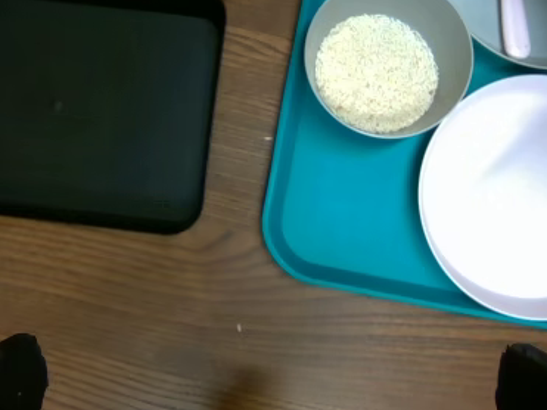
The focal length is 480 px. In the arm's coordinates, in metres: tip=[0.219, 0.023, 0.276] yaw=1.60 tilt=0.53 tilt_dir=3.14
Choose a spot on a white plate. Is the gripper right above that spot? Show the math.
White plate: at (528, 249)
Going straight down, the gripper lands at: (263, 259)
Gap right in the picture ~ 0.209 m
Gap up in the picture ~ 0.010 m
Picture right, in the arm's axes = (cos(yaw), sin(yaw)) = (cos(1.60), sin(1.60)) = (-0.029, 1.000)
Picture up, in the arm's axes = (-sin(yaw), cos(yaw)) = (-1.000, -0.029)
Move = gap right * picture right + gap up * picture up = 0.209 * (-0.029, 1.000) + 0.010 * (-1.000, -0.029) = (-0.016, 0.209) m
Goal = tip + move = (0.219, 0.023) + (-0.016, 0.209) = (0.203, 0.232) m
Distance to move = sqrt((-0.016)**2 + 0.209**2) = 0.210 m
Lined up (within 0.02 m)? 0.210 >= 0.02, so no
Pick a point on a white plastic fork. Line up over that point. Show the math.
White plastic fork: at (515, 28)
Going straight down, the gripper lands at: (263, 259)
Gap right in the picture ~ 0.201 m
Gap up in the picture ~ 0.187 m
Picture right, in the arm's axes = (cos(yaw), sin(yaw)) = (cos(1.60), sin(1.60)) = (-0.029, 1.000)
Picture up, in the arm's axes = (-sin(yaw), cos(yaw)) = (-1.000, -0.029)
Move = gap right * picture right + gap up * picture up = 0.201 * (-0.029, 1.000) + 0.187 * (-1.000, -0.029) = (-0.193, 0.196) m
Goal = tip + move = (0.219, 0.023) + (-0.193, 0.196) = (0.026, 0.219) m
Distance to move = sqrt((-0.193)**2 + 0.196**2) = 0.275 m
Already lined up (within 0.02 m)? 0.275 >= 0.02, so no
